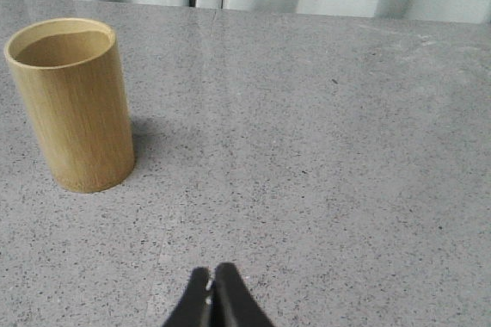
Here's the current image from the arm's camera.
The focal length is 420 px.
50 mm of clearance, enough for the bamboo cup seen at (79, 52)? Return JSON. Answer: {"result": false}
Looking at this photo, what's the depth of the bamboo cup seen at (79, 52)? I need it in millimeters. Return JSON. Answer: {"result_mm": 360}
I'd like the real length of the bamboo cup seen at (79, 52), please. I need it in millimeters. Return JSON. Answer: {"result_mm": 145}
